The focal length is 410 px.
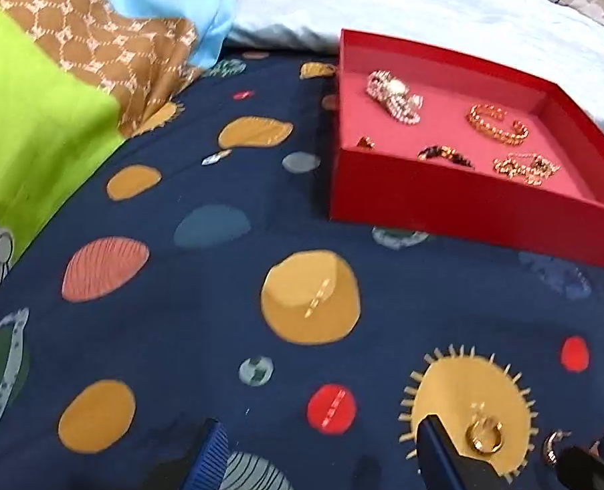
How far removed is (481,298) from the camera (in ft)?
0.660

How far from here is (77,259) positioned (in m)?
0.198

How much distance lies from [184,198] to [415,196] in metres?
0.130

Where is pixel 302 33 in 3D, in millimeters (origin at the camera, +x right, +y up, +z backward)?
(-1, 224, -393)

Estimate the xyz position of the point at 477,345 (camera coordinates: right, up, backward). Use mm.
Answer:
(85, -46, -182)

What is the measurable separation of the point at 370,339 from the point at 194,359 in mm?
78

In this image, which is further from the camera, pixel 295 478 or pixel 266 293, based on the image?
pixel 266 293

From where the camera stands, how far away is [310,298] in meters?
0.191

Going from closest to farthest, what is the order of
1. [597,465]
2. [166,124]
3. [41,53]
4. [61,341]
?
[597,465] → [61,341] → [41,53] → [166,124]

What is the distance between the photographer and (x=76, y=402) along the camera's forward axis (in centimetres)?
14.2

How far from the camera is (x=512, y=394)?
165mm

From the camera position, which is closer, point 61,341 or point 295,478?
point 295,478

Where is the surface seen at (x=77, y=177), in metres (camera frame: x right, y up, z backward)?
(-0.149, 0.051, -0.246)

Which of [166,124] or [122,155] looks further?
[166,124]

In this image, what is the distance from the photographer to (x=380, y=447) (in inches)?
5.71

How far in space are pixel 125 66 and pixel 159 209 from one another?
0.497ft

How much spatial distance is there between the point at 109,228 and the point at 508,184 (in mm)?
217

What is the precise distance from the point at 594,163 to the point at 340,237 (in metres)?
0.262

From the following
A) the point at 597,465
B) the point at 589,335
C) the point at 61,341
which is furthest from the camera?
the point at 589,335

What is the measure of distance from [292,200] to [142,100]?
0.171 metres

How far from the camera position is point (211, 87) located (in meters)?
0.355

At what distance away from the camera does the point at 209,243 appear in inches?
8.29

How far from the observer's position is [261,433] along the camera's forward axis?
0.144 metres
